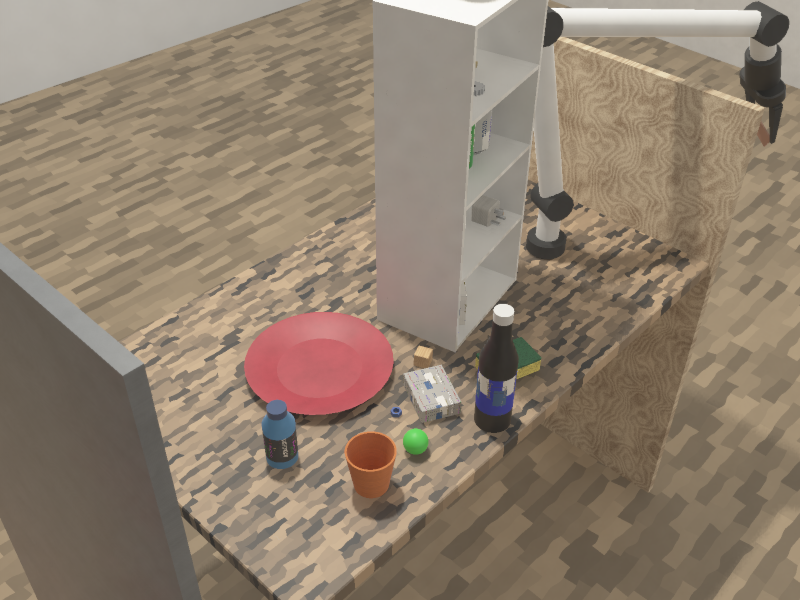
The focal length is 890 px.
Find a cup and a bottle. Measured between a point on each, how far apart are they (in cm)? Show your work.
Cup: pixel (370, 457), depth ≈ 134.4 cm
Bottle: pixel (497, 374), depth ≈ 133.9 cm
Difference in the image plane ≈ 22.8 cm
Depth difference = 134.4 - 133.9 = 0.5 cm
Distance = sqrt(difference in the image plane^2 + depth difference^2) = sqrt(22.8^2 + 0.5^2) = 22.8 cm
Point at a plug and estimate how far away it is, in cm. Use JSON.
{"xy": [486, 211], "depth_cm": 157.0}
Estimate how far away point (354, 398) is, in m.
1.458
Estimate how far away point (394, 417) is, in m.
1.445
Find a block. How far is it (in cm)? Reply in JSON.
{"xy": [423, 357], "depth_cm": 151.9}
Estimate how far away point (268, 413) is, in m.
1.305
